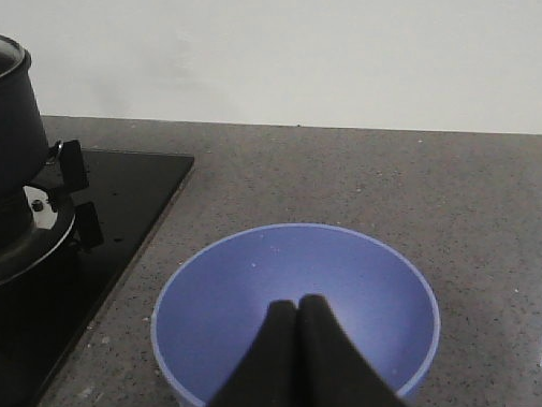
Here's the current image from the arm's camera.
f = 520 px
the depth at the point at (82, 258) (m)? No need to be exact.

0.43 m

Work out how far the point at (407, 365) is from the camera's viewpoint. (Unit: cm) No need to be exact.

27 cm

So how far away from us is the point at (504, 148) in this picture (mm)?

566 mm

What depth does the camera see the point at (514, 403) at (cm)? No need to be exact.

30 cm

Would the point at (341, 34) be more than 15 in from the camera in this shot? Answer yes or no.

yes

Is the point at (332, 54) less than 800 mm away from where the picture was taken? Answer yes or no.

yes

